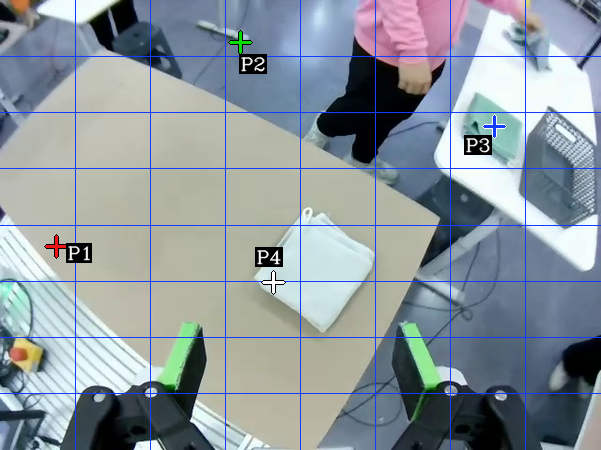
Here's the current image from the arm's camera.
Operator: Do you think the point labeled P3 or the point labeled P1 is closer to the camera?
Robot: the point labeled P1
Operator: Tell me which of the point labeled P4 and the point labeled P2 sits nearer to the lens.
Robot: the point labeled P4
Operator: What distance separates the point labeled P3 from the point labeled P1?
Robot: 1.18 meters
